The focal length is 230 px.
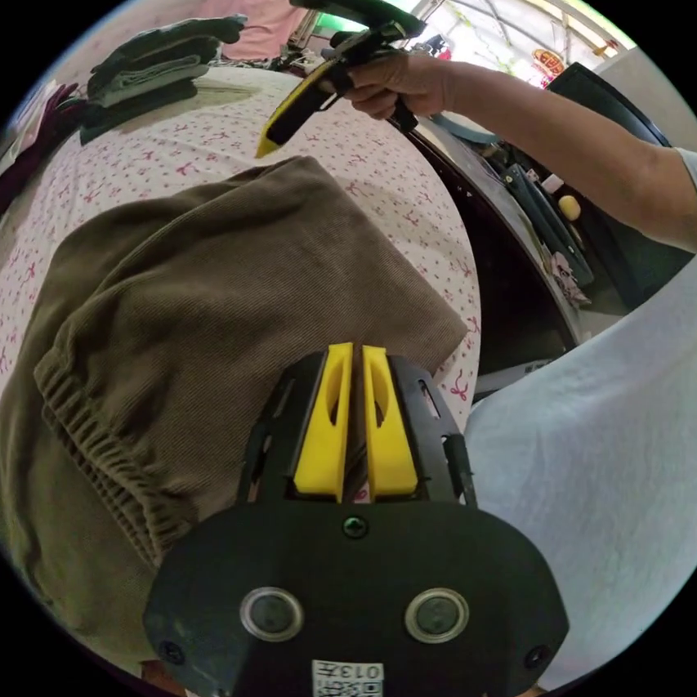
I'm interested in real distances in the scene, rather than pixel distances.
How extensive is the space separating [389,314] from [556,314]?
0.566m

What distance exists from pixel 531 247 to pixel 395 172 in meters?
0.393

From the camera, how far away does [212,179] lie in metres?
0.187

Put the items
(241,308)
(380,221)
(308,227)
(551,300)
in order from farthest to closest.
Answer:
1. (551,300)
2. (380,221)
3. (308,227)
4. (241,308)

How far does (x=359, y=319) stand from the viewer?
17.8cm

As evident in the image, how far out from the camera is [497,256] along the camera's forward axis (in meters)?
0.478

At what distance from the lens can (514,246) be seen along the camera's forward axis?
0.427 metres

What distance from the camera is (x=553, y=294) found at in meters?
0.419

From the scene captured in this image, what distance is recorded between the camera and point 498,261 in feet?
1.581

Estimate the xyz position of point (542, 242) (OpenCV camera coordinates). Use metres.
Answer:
(0.585, -0.326, 0.501)

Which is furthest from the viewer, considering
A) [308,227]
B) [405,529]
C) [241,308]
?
[308,227]

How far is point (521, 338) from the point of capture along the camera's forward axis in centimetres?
58.2

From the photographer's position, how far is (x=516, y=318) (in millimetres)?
553

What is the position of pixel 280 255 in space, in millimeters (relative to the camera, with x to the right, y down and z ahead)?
(-53, -72, 166)

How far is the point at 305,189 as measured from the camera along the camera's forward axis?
18.3 centimetres

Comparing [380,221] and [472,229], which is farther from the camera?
[472,229]

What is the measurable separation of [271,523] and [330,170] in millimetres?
353

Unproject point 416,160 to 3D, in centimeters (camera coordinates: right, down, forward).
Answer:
(13.6, -38.8, 36.7)

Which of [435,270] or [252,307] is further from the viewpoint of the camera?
[435,270]

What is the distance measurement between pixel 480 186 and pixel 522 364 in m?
0.560

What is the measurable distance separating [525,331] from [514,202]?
0.413 meters

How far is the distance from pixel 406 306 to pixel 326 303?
7.0cm
